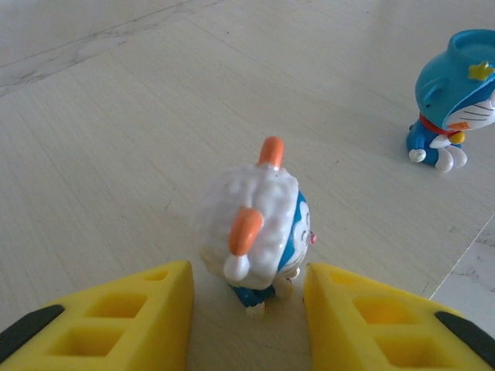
<question>If the arm was aimed at the blue toy at (x=452, y=100) but stopped at the whitish-blue toy at (x=251, y=232), on which side of its target did it miss, left or right?</question>
<answer>Left.</answer>
<question>Reading this photo left to right like a line of text, which comes first, the whitish-blue toy at (x=251, y=232) or the blue toy at (x=452, y=100)?</question>
<answer>The whitish-blue toy.</answer>
<question>Trimming the image upward from its lower edge, which of the blue toy at (x=452, y=100) or the whitish-blue toy at (x=251, y=232) is the last to be trimmed off?</question>
<answer>The blue toy.</answer>
